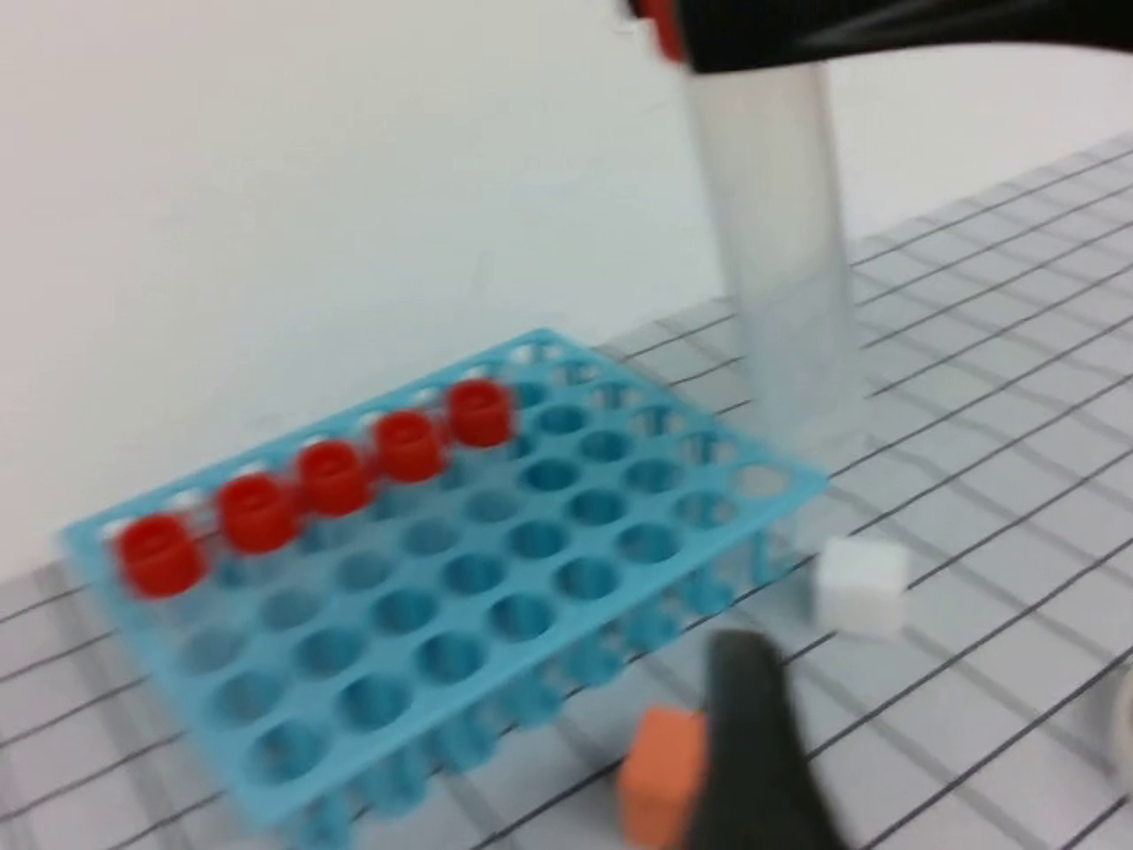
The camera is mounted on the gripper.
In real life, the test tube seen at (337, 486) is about 0.04 m long.
